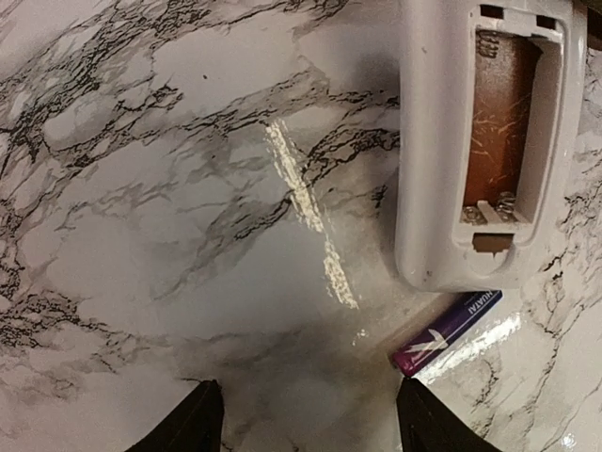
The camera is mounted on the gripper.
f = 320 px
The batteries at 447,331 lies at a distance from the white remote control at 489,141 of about 62 mm.
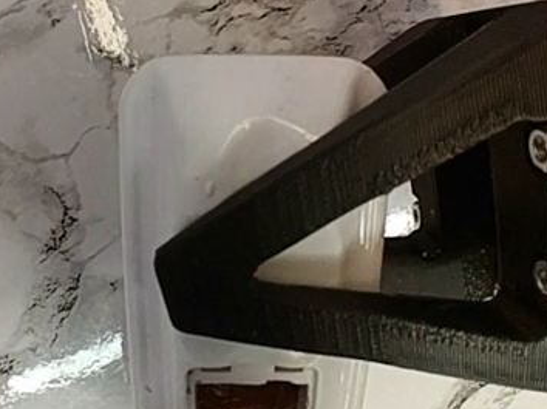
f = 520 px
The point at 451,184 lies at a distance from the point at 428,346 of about 43 mm.
